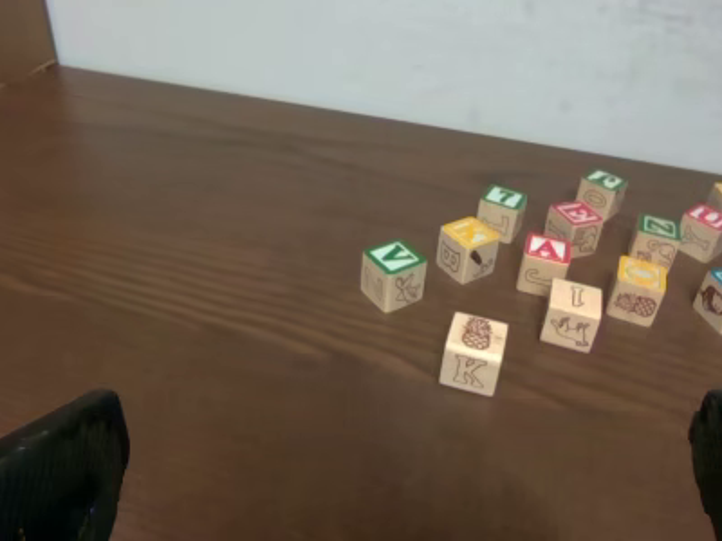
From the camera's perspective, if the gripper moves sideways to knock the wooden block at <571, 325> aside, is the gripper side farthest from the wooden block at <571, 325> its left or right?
left
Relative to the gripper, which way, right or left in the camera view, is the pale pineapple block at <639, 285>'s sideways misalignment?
right
